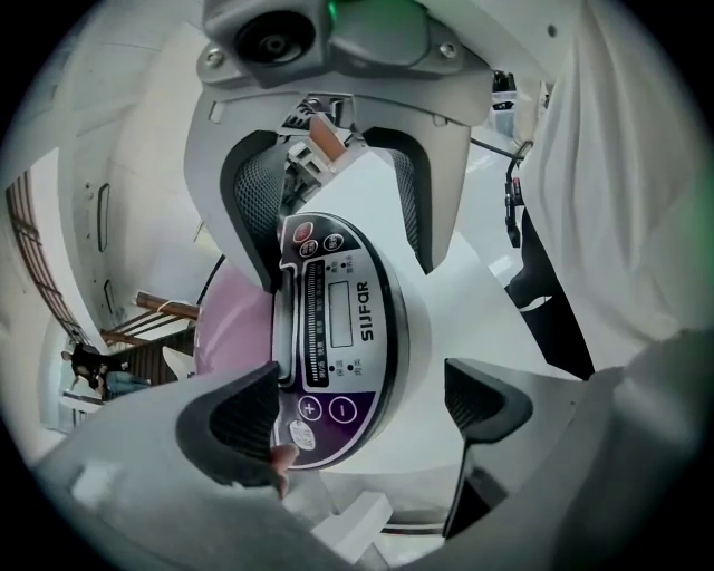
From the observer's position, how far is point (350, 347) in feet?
0.29

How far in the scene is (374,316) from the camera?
0.09 metres

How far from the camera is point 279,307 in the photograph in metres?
0.11

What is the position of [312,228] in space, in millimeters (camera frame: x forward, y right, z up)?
(135, -39, 44)

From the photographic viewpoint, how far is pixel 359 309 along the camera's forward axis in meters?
0.10

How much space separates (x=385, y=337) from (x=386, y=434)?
281 mm

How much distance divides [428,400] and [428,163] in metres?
0.30

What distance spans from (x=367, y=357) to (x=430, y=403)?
0.743ft

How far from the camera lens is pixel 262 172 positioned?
0.09m

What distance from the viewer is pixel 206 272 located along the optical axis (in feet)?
9.55

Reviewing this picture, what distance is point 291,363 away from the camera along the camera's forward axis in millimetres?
94

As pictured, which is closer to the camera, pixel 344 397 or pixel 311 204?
pixel 344 397

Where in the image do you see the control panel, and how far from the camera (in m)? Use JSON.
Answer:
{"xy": [334, 325], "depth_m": 0.096}

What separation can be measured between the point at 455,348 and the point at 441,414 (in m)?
0.11

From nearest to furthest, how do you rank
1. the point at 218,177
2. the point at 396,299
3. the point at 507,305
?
the point at 218,177
the point at 396,299
the point at 507,305

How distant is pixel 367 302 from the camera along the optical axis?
0.10m

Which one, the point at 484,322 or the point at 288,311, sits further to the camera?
the point at 484,322

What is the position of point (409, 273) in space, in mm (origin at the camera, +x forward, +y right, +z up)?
(299, 91, 12)

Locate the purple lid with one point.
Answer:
(234,325)
